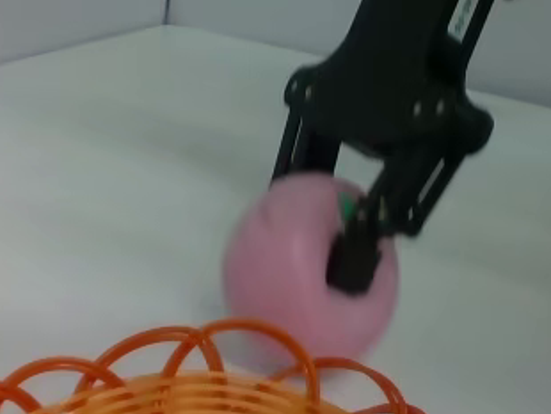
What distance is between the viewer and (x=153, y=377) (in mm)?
282

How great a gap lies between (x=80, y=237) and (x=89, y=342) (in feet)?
0.301

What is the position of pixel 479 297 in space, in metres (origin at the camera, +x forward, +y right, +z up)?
(0.457, 0.085, -0.038)

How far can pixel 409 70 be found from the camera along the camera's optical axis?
32.7cm

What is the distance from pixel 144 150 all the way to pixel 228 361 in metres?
0.222

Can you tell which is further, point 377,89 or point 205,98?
point 205,98

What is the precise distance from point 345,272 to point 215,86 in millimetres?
400

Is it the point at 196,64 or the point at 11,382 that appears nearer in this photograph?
the point at 11,382

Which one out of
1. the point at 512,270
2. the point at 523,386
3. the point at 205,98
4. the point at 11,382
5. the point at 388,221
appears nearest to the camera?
the point at 11,382

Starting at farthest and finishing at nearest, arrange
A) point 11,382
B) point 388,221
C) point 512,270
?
point 512,270 > point 388,221 > point 11,382

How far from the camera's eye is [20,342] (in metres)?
0.378

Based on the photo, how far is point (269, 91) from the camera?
723 mm

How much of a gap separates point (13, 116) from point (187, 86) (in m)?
0.140

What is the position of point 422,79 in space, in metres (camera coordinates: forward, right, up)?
(0.325, 0.044, 0.039)

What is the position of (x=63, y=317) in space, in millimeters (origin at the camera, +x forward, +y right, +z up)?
(398, -78, -40)

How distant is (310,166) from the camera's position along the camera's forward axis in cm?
35.7

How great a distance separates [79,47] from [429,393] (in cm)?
47.4

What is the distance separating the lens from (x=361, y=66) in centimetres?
33.7

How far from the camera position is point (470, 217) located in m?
0.545

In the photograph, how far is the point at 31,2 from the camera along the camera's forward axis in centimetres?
70.7

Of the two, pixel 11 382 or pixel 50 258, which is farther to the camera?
pixel 50 258

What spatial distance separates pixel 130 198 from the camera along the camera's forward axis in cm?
51.4

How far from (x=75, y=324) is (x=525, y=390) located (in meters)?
0.162
